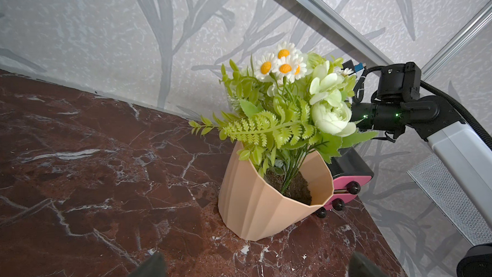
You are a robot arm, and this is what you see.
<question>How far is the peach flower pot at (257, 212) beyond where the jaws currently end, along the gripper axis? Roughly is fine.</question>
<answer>17 cm.</answer>
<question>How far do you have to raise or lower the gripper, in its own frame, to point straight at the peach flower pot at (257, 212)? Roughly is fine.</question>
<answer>Down 12 cm.</answer>
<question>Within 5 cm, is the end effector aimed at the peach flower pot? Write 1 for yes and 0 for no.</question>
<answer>0</answer>
